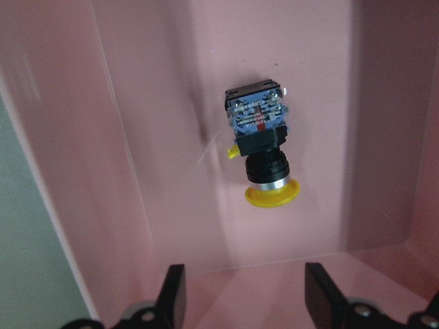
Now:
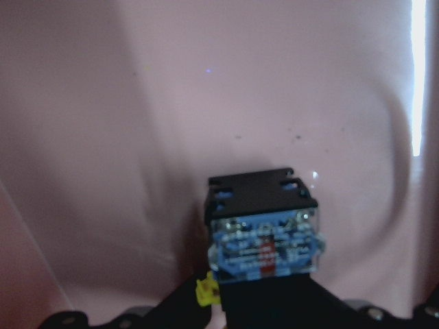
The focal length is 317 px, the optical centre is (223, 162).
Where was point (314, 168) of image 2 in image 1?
[285, 84]
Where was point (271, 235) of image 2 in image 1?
[259, 105]
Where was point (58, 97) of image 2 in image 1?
[151, 30]
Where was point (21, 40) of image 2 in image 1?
out of view
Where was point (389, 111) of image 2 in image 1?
[326, 53]
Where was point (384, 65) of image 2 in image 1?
[323, 26]
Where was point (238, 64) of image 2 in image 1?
[246, 19]
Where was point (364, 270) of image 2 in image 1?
[313, 157]
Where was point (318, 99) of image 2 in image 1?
[288, 42]
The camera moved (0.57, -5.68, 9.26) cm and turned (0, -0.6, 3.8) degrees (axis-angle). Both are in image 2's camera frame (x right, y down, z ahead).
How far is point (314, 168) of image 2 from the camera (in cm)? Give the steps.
Match in image 1: (285, 84)
Lens distortion: small
Corrected for the turn = (285, 84) rotated by (0, 0.6, -3.8) degrees = (283, 80)
Disparity in y = 80 − 168 = -88 px
Pixels from centre = 80 − 162 = -82 px
Depth = (focal length × move down − pixels from centre × move ahead) / disparity = (317 × (-5.68) − (-82) × 9.26) / (-88) = (-1800.56 − (-759.32)) / (-88) = -1041.24 / (-88) = 11.8 cm
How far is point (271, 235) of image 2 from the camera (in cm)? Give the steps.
Match in image 1: (259, 105)
Lens distortion: small
Corrected for the turn = (259, 105) rotated by (0, 0.6, -3.8) degrees = (259, 103)
Disparity in y = 103 − 235 = -132 px
Pixels from centre = 103 − 162 = -59 px
Depth = (focal length × move down − pixels from centre × move ahead) / disparity = (317 × (-5.68) − (-59) × 9.26) / (-132) = (-1800.56 − (-546.34)) / (-132) = -1254.22 / (-132) = 9.5 cm
